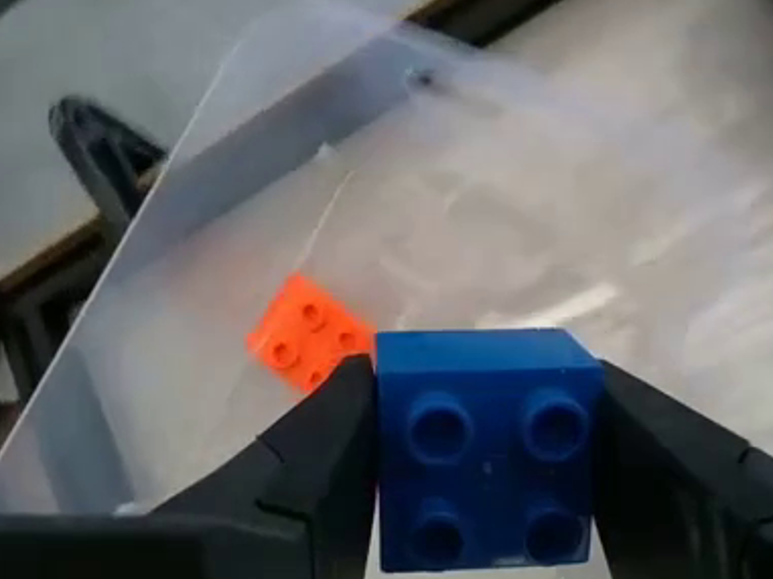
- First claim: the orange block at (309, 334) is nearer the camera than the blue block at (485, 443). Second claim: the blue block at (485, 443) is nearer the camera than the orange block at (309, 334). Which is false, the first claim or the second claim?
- the first claim
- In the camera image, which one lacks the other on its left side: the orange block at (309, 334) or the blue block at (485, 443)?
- the orange block
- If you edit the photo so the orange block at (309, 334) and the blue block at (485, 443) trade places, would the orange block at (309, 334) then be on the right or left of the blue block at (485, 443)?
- right
